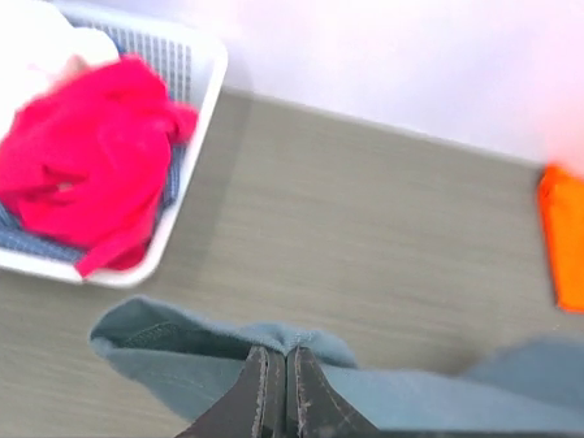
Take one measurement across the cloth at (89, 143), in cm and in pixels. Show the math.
Physical size ≈ 21.0 cm
Endpoints: (36, 233), (139, 60)
Apparent size = √((139 - 36)² + (233 - 60)²) = 201 px
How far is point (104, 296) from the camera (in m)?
0.576
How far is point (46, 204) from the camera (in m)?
0.486
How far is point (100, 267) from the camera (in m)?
0.448
